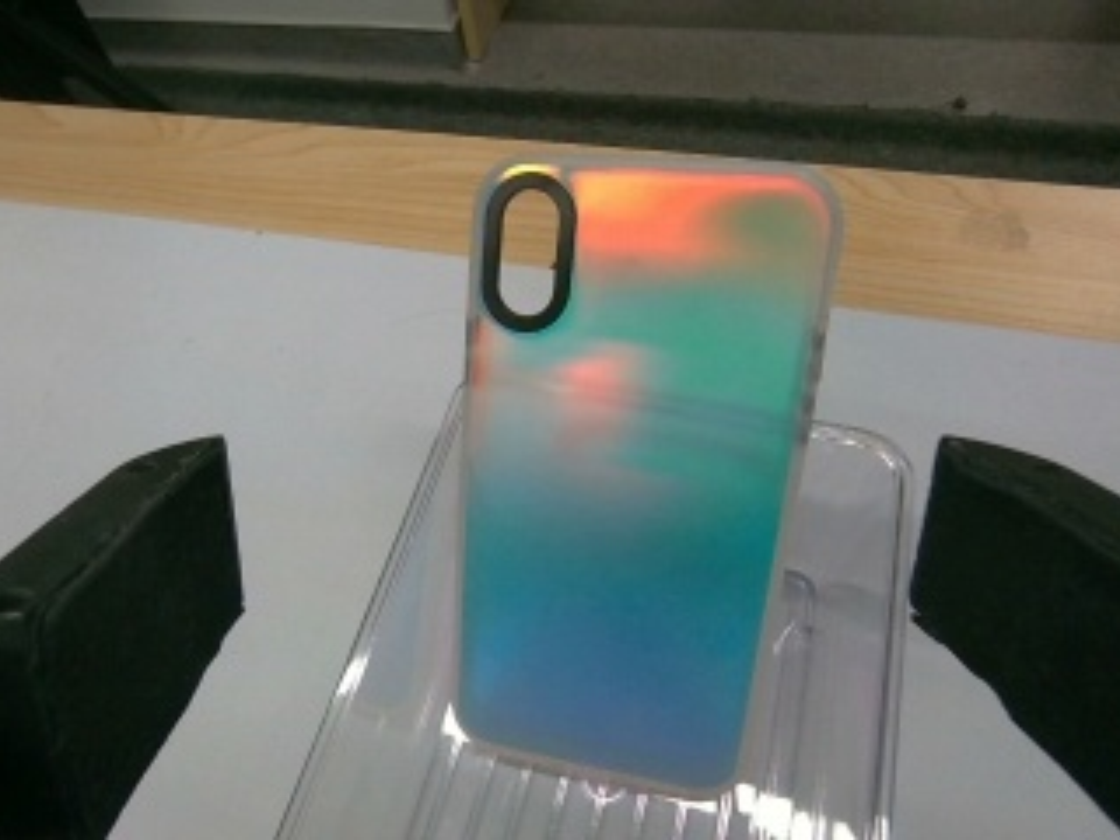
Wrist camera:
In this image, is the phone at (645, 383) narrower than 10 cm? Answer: Yes
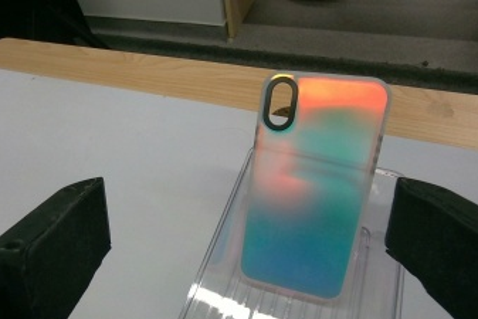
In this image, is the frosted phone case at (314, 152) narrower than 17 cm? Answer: Yes
